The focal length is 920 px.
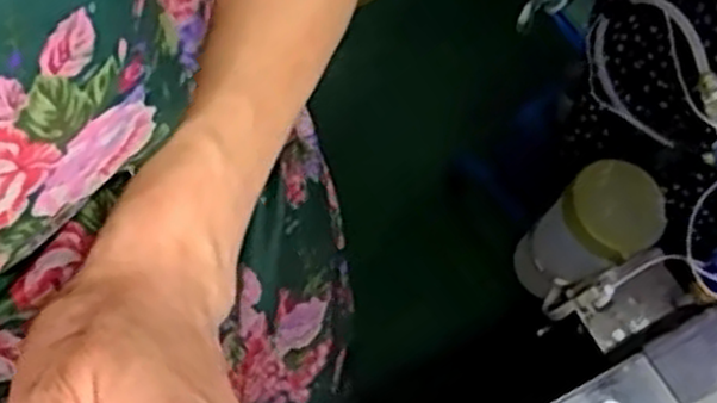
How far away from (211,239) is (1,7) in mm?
121

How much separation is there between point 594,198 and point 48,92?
0.510 metres

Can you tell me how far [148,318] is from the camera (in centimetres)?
25.6

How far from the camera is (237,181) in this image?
31.1 cm

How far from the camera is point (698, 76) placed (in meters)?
0.571

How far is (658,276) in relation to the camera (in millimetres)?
697

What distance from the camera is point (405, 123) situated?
1598 millimetres

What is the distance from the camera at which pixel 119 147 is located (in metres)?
0.262

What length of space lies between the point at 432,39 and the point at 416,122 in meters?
0.141

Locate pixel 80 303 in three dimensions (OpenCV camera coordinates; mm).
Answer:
(-80, 29, 261)

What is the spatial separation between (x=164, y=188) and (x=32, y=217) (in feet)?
0.159

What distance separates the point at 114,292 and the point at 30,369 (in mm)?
34

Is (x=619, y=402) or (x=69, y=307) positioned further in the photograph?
(x=619, y=402)

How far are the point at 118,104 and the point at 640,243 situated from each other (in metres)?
0.492

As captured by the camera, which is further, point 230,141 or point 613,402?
point 613,402

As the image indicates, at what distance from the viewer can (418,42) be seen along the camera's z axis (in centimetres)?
158.9

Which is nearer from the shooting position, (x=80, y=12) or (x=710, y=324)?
(x=80, y=12)

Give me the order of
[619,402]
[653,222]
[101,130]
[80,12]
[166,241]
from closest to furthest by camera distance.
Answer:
[80,12] → [101,130] → [166,241] → [619,402] → [653,222]

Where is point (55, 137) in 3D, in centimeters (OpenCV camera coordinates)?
(-7.9, -1.7, 23.6)

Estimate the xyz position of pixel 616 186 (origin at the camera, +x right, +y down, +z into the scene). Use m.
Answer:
(0.185, -0.010, 0.674)

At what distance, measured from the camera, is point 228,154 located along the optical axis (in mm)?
307

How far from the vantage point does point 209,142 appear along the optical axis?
0.995 ft

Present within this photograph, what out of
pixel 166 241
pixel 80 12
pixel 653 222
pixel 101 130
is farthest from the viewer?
pixel 653 222
